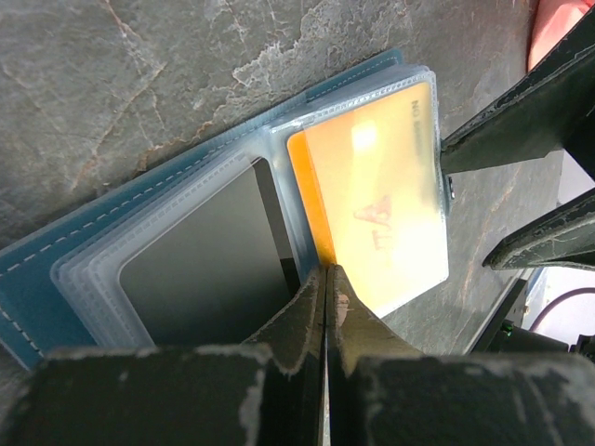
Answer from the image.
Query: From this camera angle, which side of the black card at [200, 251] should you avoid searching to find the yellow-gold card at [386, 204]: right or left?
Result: Left
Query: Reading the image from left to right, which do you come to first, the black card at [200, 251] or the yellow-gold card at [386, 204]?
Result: The black card
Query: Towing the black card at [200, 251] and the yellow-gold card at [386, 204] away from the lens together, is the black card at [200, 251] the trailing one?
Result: Yes
